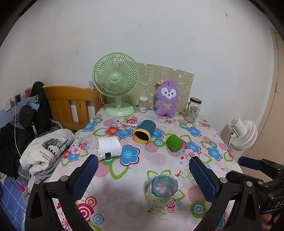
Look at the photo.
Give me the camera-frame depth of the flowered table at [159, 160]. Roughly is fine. Roughly 352 mm
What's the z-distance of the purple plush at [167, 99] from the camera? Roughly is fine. Roughly 604 mm
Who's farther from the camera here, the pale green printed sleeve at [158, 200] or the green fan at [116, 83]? The green fan
